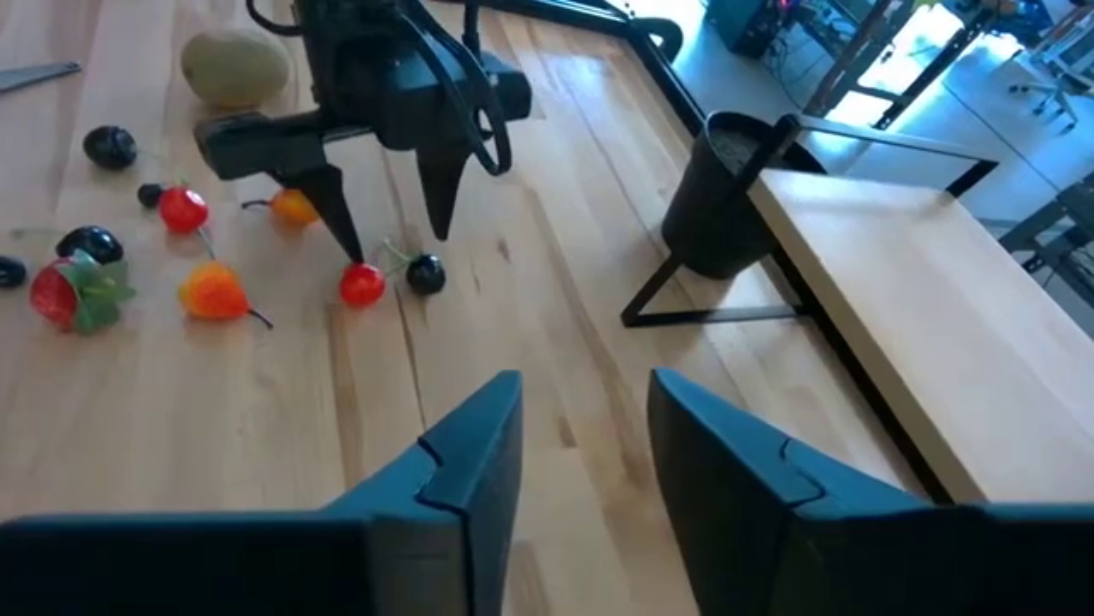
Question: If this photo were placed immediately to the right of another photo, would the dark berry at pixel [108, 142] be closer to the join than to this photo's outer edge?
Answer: Yes

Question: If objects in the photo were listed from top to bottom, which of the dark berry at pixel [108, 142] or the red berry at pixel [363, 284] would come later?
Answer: The red berry

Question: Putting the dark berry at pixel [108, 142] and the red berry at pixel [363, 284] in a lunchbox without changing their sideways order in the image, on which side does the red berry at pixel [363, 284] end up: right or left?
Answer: Right

